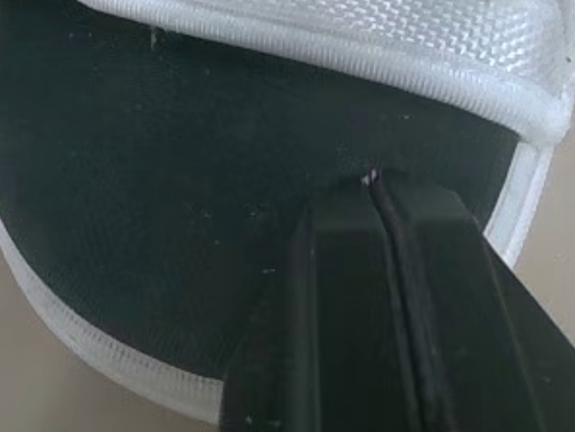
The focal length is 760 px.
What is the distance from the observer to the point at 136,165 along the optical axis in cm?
10.1

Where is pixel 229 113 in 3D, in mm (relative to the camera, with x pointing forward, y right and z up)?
(99, -8, 13)

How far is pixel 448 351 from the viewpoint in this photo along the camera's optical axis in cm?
6.1

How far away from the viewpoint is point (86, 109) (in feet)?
0.347

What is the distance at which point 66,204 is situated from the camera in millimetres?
103

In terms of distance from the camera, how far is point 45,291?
0.340ft

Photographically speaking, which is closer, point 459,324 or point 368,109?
point 459,324

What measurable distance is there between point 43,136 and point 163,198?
0.022 meters

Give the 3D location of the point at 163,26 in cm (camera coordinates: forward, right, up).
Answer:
(9.9, -1.6, 2.5)

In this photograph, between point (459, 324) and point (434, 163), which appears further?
point (434, 163)

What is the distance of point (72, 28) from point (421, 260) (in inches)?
2.70

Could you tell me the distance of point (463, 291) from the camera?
65mm

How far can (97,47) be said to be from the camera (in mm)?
108

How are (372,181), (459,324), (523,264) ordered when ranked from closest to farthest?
(459,324) < (372,181) < (523,264)

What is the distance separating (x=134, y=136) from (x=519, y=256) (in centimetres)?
5.5

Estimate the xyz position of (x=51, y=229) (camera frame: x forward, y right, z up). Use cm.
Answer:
(10.3, -3.2, -0.2)

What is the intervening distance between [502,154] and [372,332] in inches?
1.85

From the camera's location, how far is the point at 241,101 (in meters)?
0.099

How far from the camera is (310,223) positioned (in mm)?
77

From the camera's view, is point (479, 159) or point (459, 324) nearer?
point (459, 324)

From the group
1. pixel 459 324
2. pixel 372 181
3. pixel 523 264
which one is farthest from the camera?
pixel 523 264

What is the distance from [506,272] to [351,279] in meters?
0.015
